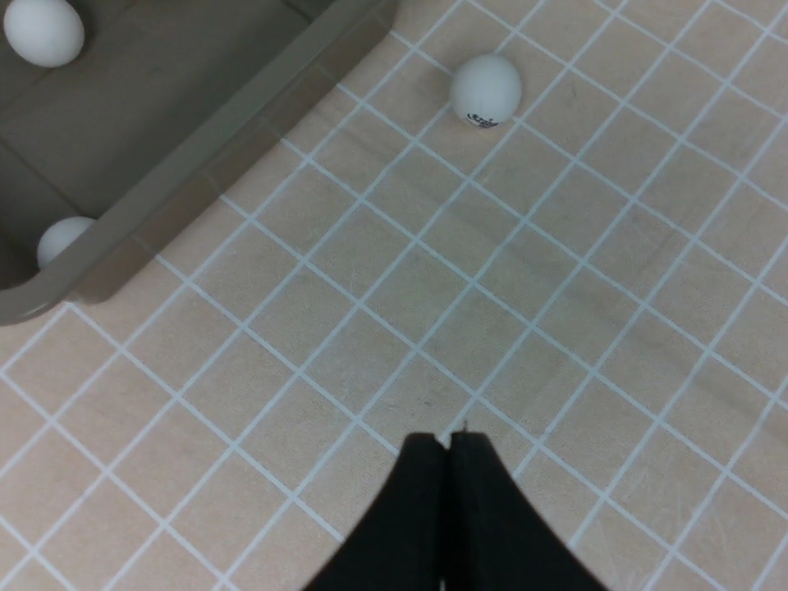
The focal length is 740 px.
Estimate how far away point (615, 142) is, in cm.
41.6
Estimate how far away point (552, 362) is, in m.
0.376
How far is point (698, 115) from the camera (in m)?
0.423
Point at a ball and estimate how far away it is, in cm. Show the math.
Position in the image: (487, 80)
Opposite edges: (485, 54), (485, 128)
Apparent size = 128 - 54 = 74 px
Actual size ≈ 3.8 cm
Depth = focal length * actual size / apparent size = 740 * 3.8 / 74 = 38.0 cm
